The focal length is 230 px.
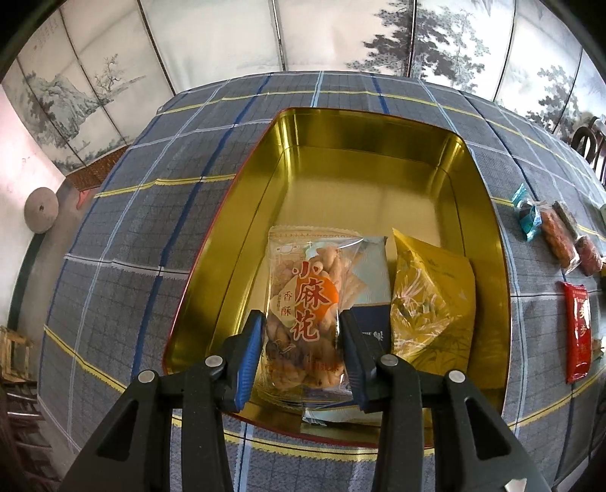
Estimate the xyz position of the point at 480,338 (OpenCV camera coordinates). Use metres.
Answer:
(0.114, 0.052, 0.110)

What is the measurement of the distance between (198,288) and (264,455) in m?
0.114

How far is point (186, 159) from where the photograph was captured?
0.813 ft

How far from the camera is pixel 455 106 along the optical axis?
0.926 feet

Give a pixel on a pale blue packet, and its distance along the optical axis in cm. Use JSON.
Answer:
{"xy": [373, 280], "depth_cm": 13.7}

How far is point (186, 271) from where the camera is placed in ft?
0.568

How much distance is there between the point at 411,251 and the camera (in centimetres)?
12.8

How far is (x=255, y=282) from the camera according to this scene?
164mm

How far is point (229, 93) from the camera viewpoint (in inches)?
13.49

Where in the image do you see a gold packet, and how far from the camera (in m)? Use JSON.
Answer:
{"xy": [432, 303], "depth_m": 0.113}

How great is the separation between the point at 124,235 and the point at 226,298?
6.28 inches

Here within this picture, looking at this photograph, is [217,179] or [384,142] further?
[217,179]

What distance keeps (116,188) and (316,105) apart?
31.6 centimetres

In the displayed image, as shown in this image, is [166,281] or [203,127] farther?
[203,127]

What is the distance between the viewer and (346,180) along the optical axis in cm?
20.2

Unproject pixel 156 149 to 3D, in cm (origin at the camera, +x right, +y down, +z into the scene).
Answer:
(-22.2, -16.5, 27.8)

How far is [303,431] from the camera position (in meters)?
0.080

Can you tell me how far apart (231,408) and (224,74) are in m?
1.073

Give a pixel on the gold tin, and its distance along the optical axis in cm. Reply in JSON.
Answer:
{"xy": [364, 151], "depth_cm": 21.6}

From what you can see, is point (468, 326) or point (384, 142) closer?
point (468, 326)
